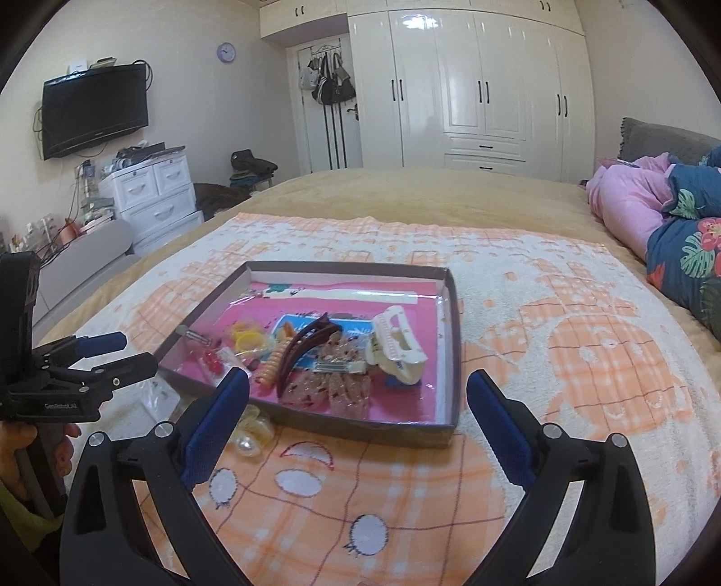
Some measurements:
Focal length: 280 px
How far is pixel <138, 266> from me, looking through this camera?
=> 21.7 inches.
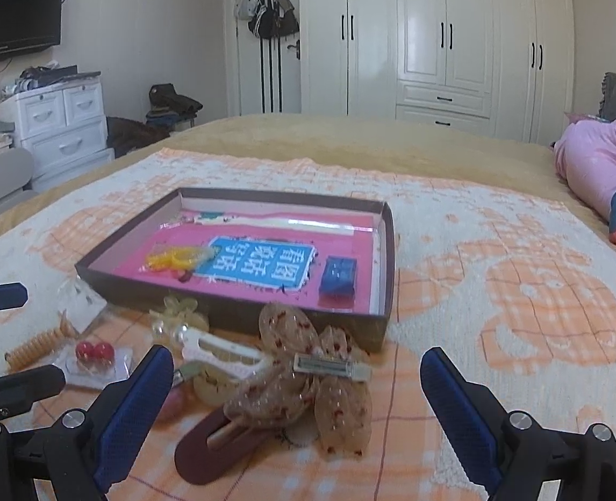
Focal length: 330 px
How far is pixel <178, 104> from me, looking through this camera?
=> 86.0 inches.
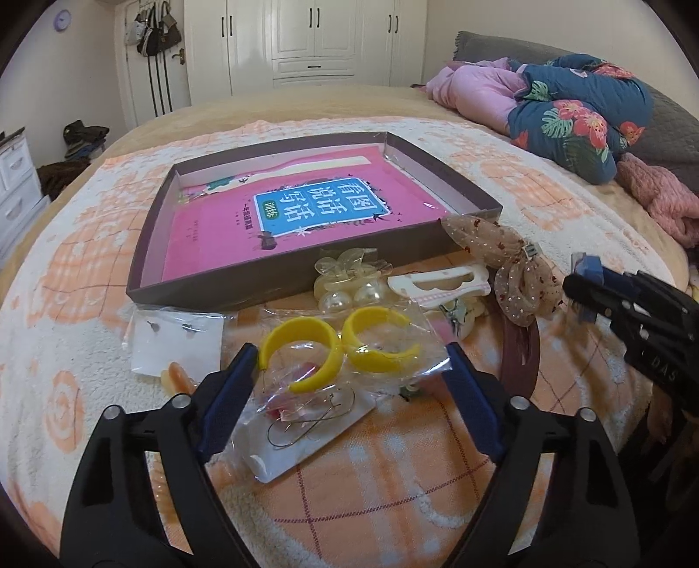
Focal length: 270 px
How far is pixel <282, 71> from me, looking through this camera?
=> 74.8 inches.
